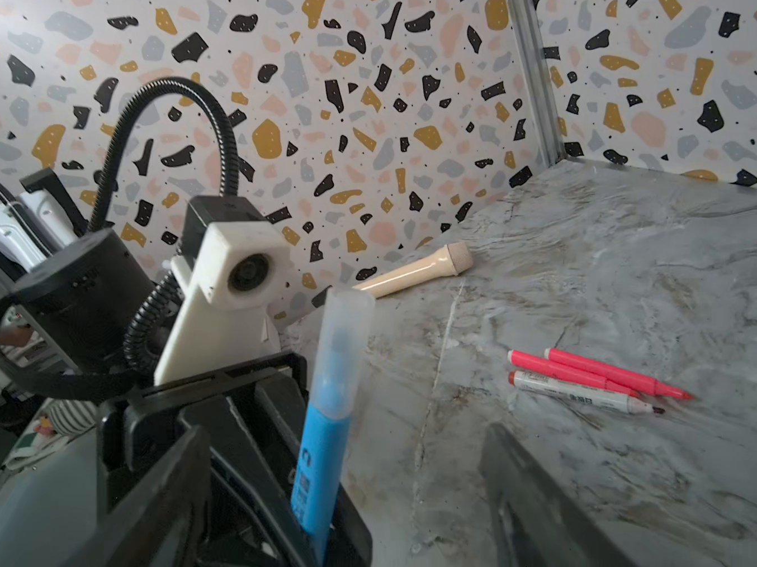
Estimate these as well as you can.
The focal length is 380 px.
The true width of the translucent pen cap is 14 mm.
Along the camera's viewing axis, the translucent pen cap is 112 mm out.
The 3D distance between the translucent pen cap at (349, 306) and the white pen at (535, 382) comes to 363 mm.
